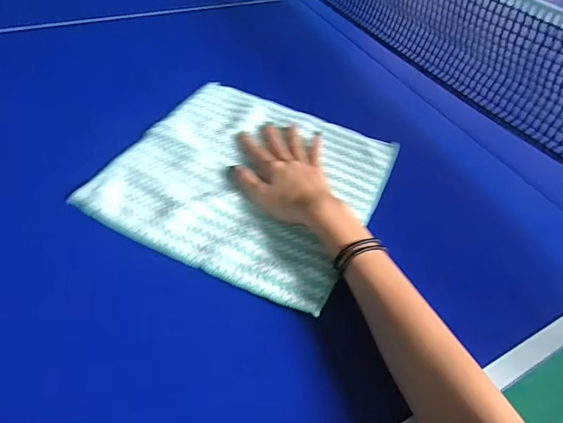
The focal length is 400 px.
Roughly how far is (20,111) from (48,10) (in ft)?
0.649

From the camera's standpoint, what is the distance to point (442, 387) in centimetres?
29.1

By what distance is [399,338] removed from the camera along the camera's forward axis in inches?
12.58

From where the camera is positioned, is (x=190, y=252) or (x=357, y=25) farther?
(x=357, y=25)

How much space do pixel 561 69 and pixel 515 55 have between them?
0.060 m

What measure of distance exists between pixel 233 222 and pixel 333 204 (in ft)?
0.352

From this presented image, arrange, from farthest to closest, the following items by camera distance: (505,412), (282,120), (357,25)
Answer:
(357,25)
(282,120)
(505,412)

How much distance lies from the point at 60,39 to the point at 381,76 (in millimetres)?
560

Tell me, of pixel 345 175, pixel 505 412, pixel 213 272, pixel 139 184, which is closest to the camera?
pixel 505 412

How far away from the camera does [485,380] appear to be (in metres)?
0.293

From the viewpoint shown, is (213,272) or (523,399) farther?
(523,399)

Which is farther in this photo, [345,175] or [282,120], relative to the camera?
[282,120]

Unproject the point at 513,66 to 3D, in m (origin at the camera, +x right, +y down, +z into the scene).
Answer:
(0.285, -0.178, 0.495)

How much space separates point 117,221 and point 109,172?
0.075 metres

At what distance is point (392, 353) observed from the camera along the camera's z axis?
1.064 ft

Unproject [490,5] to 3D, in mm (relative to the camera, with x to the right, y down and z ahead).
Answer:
(252, -249, 485)

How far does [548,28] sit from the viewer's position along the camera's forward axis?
0.435 m

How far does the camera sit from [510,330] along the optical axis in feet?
1.342

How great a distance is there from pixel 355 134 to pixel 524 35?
0.719 feet

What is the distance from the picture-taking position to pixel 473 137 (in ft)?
1.852

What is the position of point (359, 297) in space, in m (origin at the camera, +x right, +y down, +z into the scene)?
(0.068, 0.076, 0.351)

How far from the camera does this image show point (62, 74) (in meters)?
0.688

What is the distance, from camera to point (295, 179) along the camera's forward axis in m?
0.430
